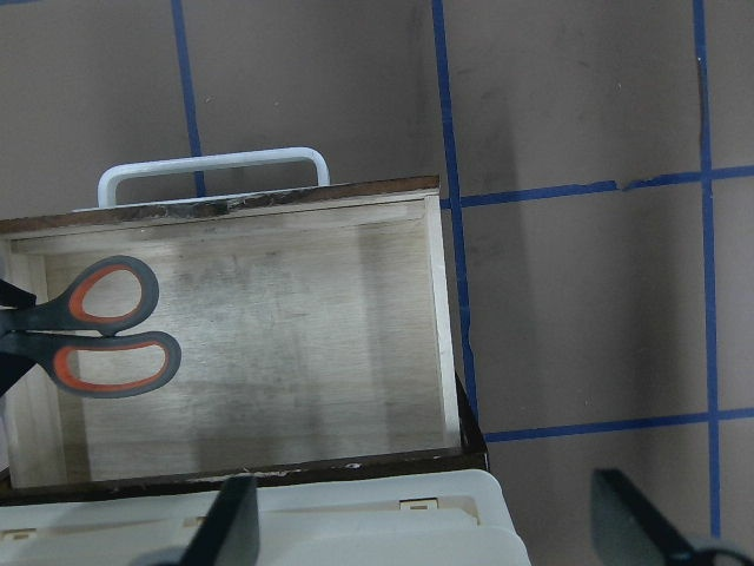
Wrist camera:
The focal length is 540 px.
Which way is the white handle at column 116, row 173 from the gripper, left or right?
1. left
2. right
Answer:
1. left
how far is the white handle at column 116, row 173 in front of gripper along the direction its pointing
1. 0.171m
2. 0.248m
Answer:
2. 0.248m
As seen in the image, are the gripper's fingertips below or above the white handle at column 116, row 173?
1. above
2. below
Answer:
2. below
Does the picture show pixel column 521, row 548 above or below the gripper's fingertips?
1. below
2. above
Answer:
1. below
